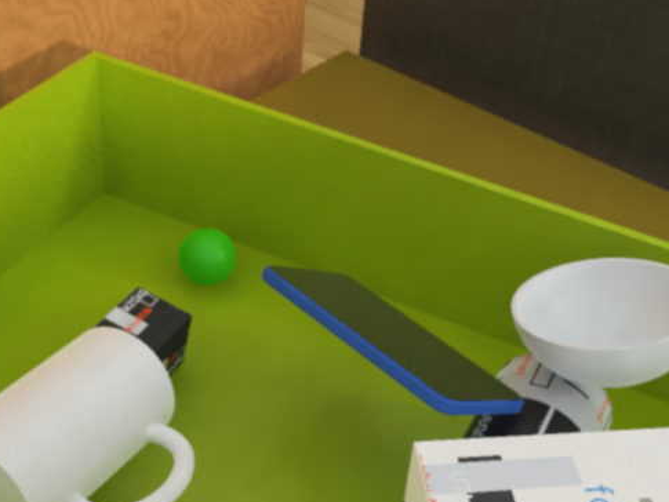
Operator: How far off is the phone at 395,342 from whoever took this picture?
(A) 0.612 m
(B) 0.931 m
Robot: (A) 0.612 m
Operator: How far off is the bowl at 611,319 from whoever took this picture?
(A) 0.663 m
(B) 0.410 m
Robot: (A) 0.663 m
Operator: How far off is the mug at 55,448 from whoever took this picture?
(A) 0.526 m
(B) 0.251 m
Robot: (A) 0.526 m
Operator: How far off is the ball at 207,257 from whoever took this picture?
(A) 1.295 m
(B) 0.764 m
(C) 0.451 m
Robot: (B) 0.764 m
